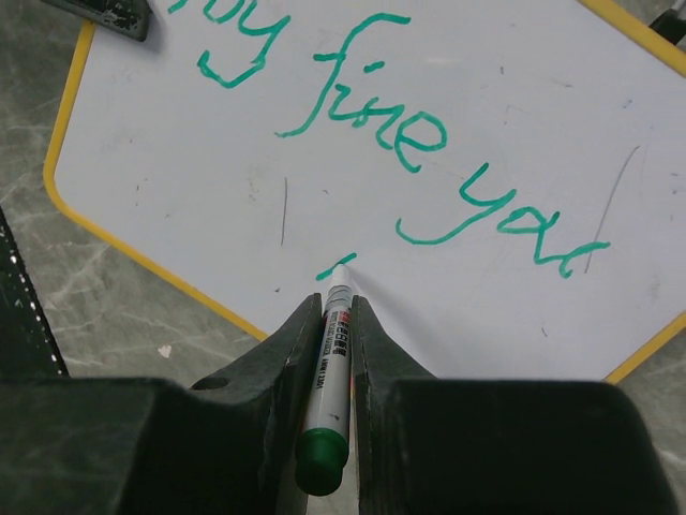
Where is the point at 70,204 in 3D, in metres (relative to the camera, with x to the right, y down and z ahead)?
(-0.152, -0.027, 0.225)

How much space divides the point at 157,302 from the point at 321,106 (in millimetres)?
183

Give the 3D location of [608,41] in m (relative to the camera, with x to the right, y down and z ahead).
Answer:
(0.096, -0.080, 0.156)

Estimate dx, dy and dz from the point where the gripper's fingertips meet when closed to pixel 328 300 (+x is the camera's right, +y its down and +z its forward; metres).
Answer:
(-0.003, -0.002, 0.005)

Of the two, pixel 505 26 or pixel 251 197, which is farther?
pixel 251 197

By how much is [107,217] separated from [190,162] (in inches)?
2.40

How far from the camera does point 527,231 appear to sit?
187 millimetres

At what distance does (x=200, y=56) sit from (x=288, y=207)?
78 mm

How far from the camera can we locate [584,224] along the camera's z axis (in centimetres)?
18.2

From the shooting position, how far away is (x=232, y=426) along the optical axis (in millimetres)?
47

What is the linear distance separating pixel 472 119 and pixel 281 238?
0.342ft

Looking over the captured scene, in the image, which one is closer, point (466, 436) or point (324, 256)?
point (466, 436)

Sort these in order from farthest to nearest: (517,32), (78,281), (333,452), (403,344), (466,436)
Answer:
(78,281), (403,344), (517,32), (333,452), (466,436)

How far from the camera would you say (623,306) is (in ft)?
0.626

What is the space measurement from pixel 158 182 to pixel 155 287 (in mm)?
100

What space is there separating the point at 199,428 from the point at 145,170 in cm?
19.8

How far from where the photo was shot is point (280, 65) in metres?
0.182

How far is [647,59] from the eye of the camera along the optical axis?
156 mm

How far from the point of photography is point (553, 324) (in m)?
0.200

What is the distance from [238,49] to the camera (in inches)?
7.20

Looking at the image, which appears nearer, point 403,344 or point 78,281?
point 403,344

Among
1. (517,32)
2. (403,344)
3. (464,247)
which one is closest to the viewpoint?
(517,32)

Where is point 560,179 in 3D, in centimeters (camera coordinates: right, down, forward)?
(8.8, -3.2, 17.7)

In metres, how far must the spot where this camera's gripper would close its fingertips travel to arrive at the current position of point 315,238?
0.065

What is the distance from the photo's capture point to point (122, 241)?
229 millimetres

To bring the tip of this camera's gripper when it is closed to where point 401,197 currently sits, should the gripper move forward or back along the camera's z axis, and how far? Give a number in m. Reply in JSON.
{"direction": "forward", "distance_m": 0.043}

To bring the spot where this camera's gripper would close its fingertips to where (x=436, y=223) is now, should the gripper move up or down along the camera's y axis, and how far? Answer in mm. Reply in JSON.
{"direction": "up", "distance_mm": 33}
